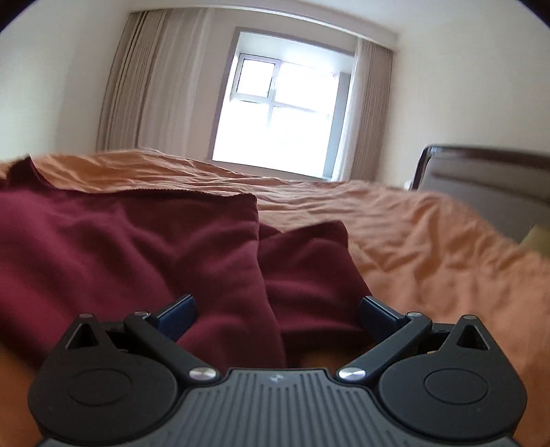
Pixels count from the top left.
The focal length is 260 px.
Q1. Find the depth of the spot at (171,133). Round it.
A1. 2.4 metres

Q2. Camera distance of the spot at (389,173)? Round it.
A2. 2.5 metres

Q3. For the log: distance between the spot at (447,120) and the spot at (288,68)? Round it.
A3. 2.2 metres

